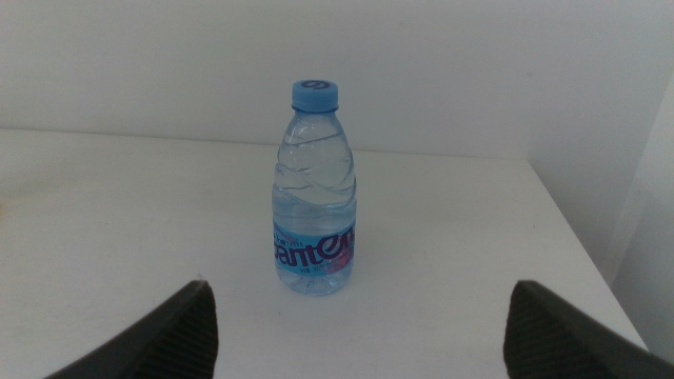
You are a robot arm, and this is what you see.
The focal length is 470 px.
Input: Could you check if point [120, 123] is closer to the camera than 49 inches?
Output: yep
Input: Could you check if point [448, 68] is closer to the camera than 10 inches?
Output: nope
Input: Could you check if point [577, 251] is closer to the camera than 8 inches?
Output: nope
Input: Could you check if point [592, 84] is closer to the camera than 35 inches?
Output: yep
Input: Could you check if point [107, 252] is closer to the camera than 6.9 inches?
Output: nope
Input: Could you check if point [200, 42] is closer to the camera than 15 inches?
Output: nope
